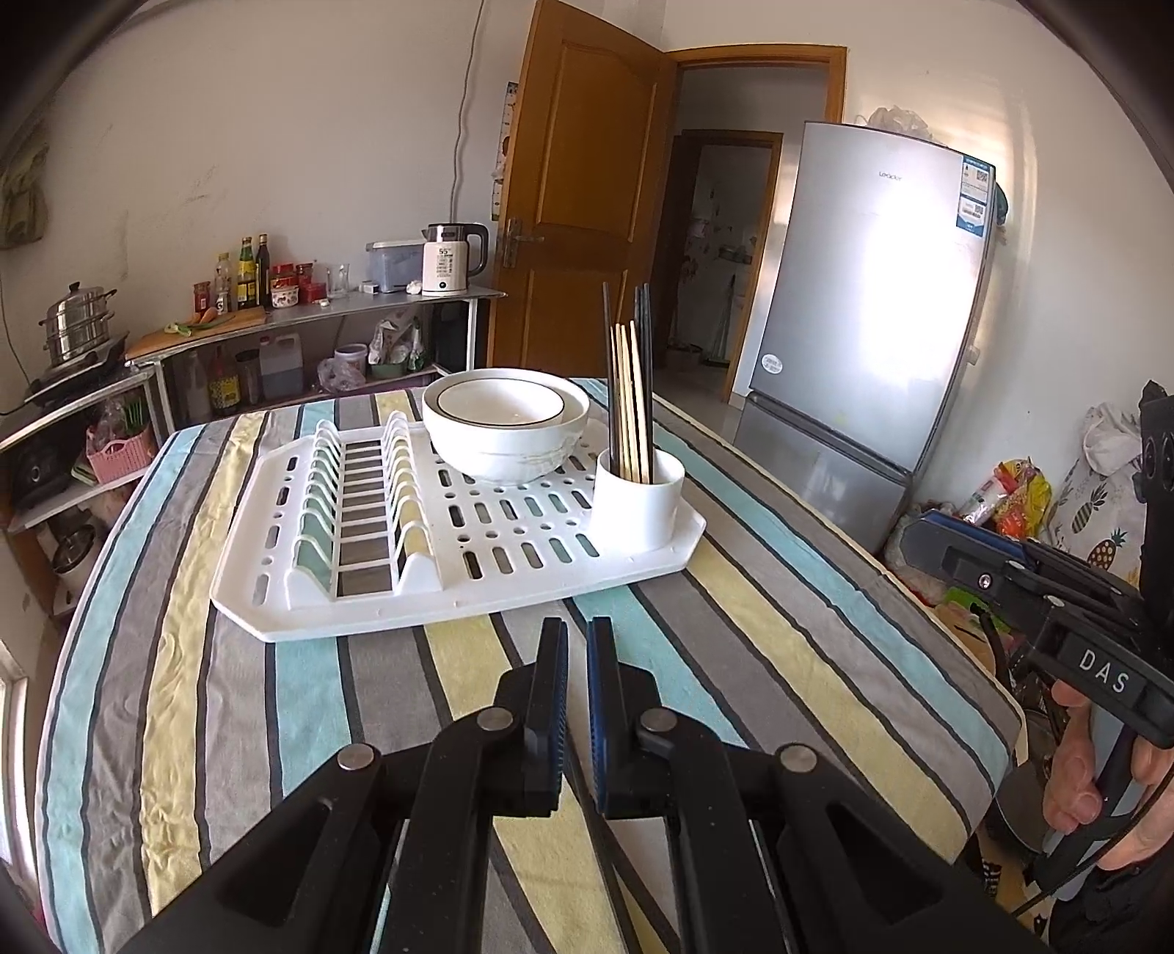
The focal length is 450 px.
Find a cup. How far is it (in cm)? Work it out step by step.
Position in the image: (633, 518)
Opposite edges: (594, 496), (676, 508)
Size in the image = √((676 − 594)² + (508 − 496)²) = 83 px
Real size ≈ 6.4 cm
Depth = focal length × real size / size in the image = 450 × 6.4 / 83 = 34.7 cm
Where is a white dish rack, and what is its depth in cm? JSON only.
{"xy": [356, 531], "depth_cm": 33.2}
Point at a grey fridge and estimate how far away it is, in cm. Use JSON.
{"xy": [886, 249], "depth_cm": 68.7}
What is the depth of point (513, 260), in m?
1.404
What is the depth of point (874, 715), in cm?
24.6
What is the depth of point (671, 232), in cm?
284.4
